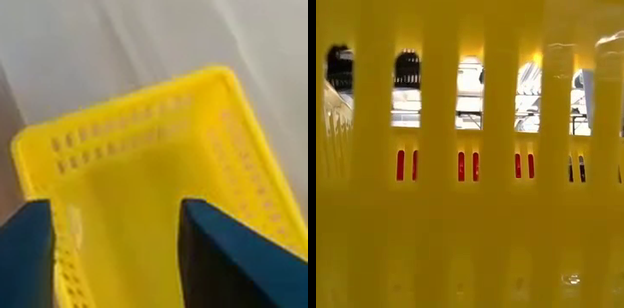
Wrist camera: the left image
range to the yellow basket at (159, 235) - 35.0 centimeters
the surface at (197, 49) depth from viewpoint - 39.4 centimeters
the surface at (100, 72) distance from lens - 38.3 centimeters
